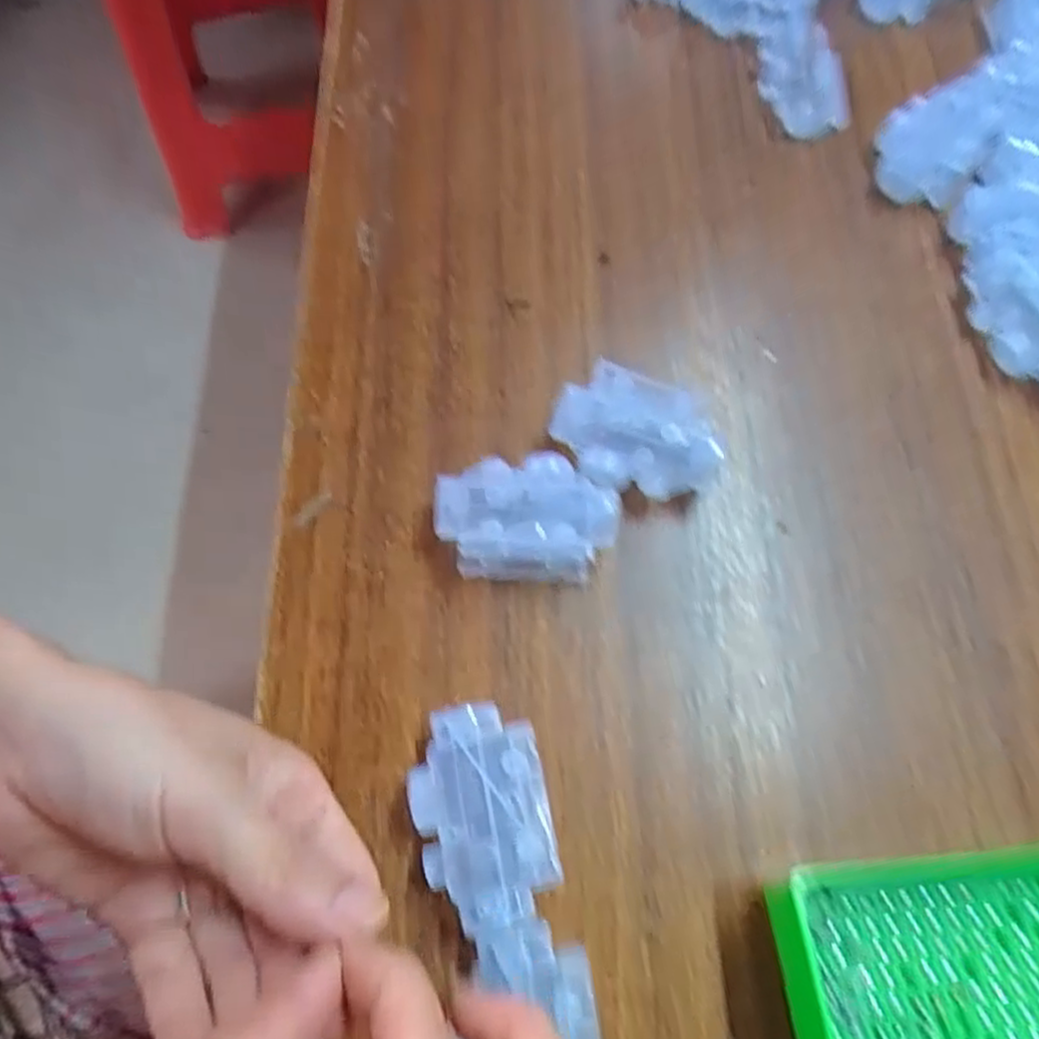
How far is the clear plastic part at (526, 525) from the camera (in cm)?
29.3
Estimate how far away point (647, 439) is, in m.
0.293
